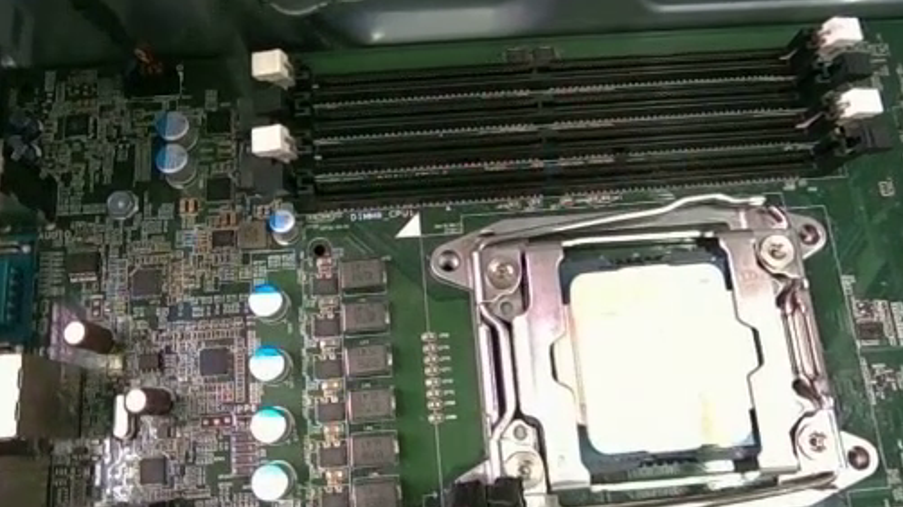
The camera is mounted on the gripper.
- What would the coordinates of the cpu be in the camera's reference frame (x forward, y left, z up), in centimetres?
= (16.8, -5.2, -2.6)
